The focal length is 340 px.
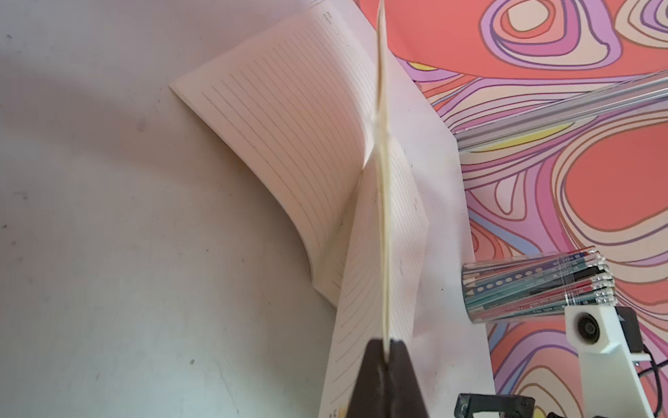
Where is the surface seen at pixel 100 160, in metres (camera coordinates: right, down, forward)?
(-0.085, -0.018, 0.140)

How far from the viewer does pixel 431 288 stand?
393 mm

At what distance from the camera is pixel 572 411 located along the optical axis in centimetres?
52.6

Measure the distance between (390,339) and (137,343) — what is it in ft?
0.32

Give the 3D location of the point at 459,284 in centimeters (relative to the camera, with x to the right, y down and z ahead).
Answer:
(18.6, 10.2, 49.0)

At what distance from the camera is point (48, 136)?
0.421 feet

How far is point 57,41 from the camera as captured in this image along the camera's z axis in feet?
0.44

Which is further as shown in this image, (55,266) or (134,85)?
(134,85)

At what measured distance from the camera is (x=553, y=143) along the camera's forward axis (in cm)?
61.2

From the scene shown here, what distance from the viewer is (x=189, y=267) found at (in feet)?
0.53

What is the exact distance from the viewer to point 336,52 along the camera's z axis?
0.30 meters

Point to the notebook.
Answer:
(294, 142)

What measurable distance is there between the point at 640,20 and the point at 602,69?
10.1 cm

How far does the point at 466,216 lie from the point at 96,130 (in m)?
0.57

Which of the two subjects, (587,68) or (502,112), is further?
(502,112)

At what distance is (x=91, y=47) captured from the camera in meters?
0.14

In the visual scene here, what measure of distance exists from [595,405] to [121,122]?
13.66 inches

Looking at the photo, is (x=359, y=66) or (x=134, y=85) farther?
(x=359, y=66)
